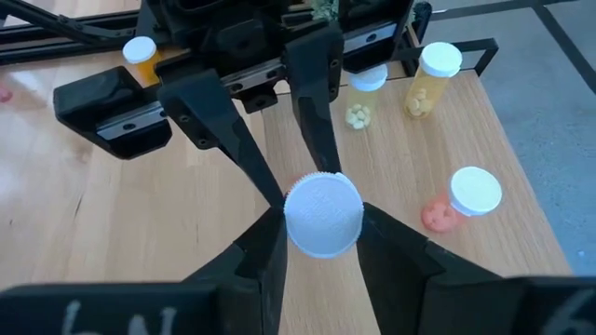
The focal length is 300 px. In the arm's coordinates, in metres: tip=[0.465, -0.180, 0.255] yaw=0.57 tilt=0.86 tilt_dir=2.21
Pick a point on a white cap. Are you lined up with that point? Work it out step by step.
White cap: at (323, 208)
Where the gripper would land if lowered vertically: (324, 218)
Error right in the image ≈ 0.000 m
Error up in the image ≈ -0.002 m
Image right, in the arm's axes = (cos(yaw), sin(yaw)) = (cos(0.57), sin(0.57)) = (0.842, 0.540)
Image up, in the arm's axes = (-sin(yaw), cos(yaw)) = (-0.540, 0.842)
Move = error right × image right + error up × image up = 0.000 × (0.842, 0.540) + (-0.002) × (-0.540, 0.842) = (0.001, -0.002) m
Target = tip + move = (0.465, -0.180) + (0.001, -0.002) = (0.466, -0.182) m
Length of the move = √(0.001² + (-0.002)²) = 0.002 m
Lined up (within 0.02 m)? 0.002 < 0.02, so yes
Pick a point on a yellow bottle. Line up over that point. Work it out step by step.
Yellow bottle: at (440, 66)
Where the gripper would land if lowered vertically: (324, 218)
Error right in the image ≈ 0.085 m
Error up in the image ≈ 0.124 m
Image right, in the arm's axes = (cos(yaw), sin(yaw)) = (cos(0.57), sin(0.57)) = (0.842, 0.540)
Image up, in the arm's axes = (-sin(yaw), cos(yaw)) = (-0.540, 0.842)
Move = error right × image right + error up × image up = 0.085 × (0.842, 0.540) + 0.124 × (-0.540, 0.842) = (0.005, 0.150) m
Target = tip + move = (0.465, -0.180) + (0.005, 0.150) = (0.470, -0.030) m
Length of the move = √(0.005² + 0.150²) = 0.150 m
Already lined up (within 0.02 m)? 0.150 ≥ 0.02, so no
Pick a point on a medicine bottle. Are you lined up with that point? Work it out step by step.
Medicine bottle: at (367, 80)
Where the gripper would land if lowered vertically: (324, 218)
Error right in the image ≈ 0.034 m
Error up in the image ≈ 0.112 m
Image right, in the arm's axes = (cos(yaw), sin(yaw)) = (cos(0.57), sin(0.57)) = (0.842, 0.540)
Image up, in the arm's axes = (-sin(yaw), cos(yaw)) = (-0.540, 0.842)
Move = error right × image right + error up × image up = 0.034 × (0.842, 0.540) + 0.112 × (-0.540, 0.842) = (-0.032, 0.113) m
Target = tip + move = (0.465, -0.180) + (-0.032, 0.113) = (0.433, -0.067) m
Length of the move = √((-0.032)² + 0.113²) = 0.117 m
Lined up (within 0.02 m)? 0.117 ≥ 0.02, so no
